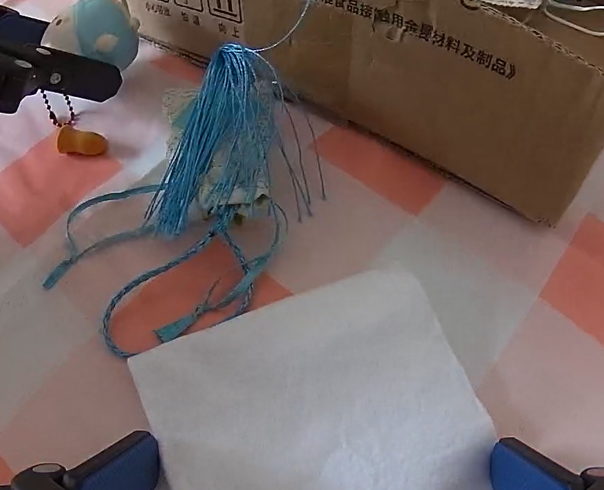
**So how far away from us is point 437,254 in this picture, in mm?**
186

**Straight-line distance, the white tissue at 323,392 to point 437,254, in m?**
0.075

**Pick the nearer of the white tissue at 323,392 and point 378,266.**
white tissue at 323,392

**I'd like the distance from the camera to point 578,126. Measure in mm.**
145

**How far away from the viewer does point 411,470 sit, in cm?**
12.4

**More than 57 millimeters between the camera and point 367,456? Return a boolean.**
True

